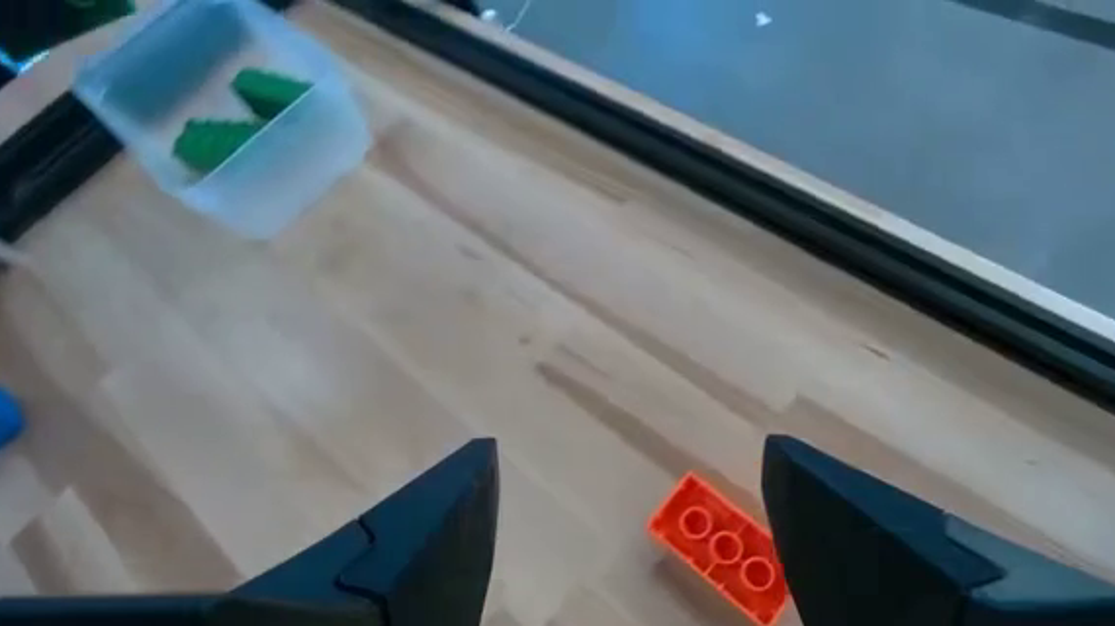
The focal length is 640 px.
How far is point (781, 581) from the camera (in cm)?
26.2
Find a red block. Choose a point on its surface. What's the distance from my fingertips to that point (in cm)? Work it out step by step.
Where the fingertips would meet: at (638, 462), depth ~ 10.9 cm
Red block: at (722, 548), depth ~ 27.5 cm
Forward = object depth - fingertip depth = 27.5 - 10.9 = 16.6 cm
Right of the fingertips ~ 5.3 cm
Down from the fingertips ~ 6.6 cm
Straight-line distance = sqrt(forward**2 + right**2 + down**2) = sqrt(16.6**2 + 5.3**2 + 6.6**2) = 18.6 cm
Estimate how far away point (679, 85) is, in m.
1.643
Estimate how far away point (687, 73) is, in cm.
165.3
